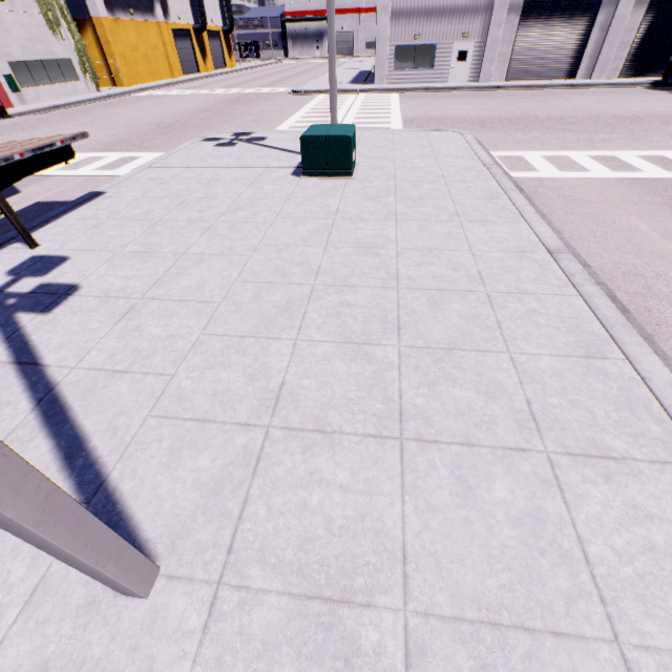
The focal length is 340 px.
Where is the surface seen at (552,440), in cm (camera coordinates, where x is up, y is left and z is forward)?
(-94, -195, 302)

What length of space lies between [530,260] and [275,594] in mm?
5580

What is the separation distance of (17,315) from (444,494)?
234 inches

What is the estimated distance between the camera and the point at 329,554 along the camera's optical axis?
2398 mm

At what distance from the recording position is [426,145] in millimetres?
11406

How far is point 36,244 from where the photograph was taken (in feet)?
20.9

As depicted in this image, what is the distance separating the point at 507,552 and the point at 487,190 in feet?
25.6

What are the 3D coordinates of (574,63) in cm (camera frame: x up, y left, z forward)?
(2020, -1771, 2491)

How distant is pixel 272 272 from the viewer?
5383mm

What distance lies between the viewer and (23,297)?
5082mm

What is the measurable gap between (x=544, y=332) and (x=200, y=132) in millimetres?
17370

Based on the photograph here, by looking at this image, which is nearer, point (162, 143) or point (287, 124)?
point (162, 143)

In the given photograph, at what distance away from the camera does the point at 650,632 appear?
6.68 feet

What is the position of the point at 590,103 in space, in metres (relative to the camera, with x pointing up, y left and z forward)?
(12.86, -14.08, 18.58)

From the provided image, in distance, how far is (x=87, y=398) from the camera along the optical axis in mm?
3568

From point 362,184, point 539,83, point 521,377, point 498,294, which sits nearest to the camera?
point 521,377

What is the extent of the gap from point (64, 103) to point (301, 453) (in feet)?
110

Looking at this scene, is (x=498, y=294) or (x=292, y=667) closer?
(x=292, y=667)

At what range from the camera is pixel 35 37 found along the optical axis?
24062 mm

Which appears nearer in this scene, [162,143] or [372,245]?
[372,245]

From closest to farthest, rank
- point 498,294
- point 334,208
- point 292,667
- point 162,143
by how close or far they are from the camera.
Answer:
point 292,667, point 498,294, point 334,208, point 162,143

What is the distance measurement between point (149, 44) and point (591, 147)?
45127mm

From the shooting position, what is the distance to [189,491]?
9.08ft
